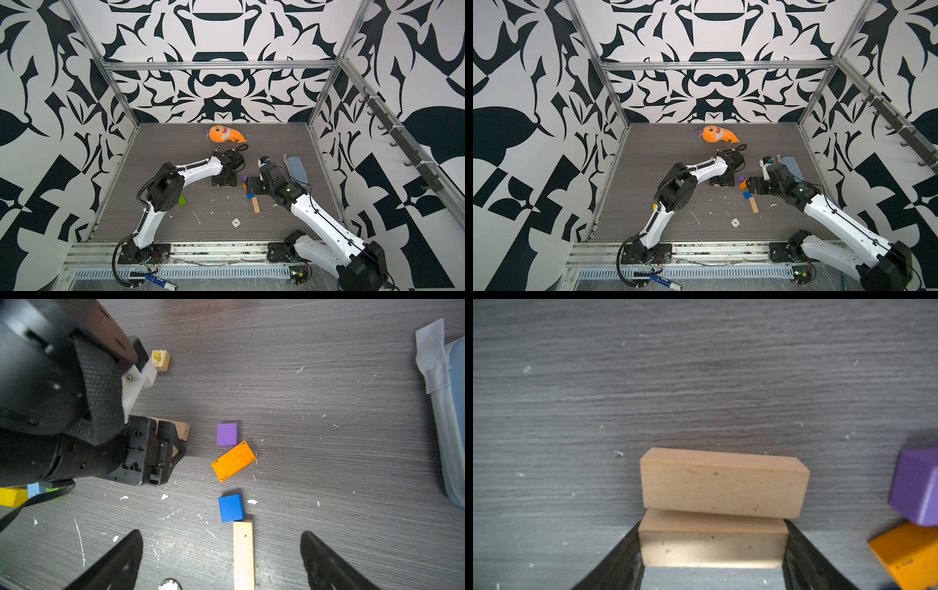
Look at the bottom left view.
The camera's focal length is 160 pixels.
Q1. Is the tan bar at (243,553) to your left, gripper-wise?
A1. Nope.

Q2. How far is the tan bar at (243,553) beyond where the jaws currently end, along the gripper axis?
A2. 64 millimetres.

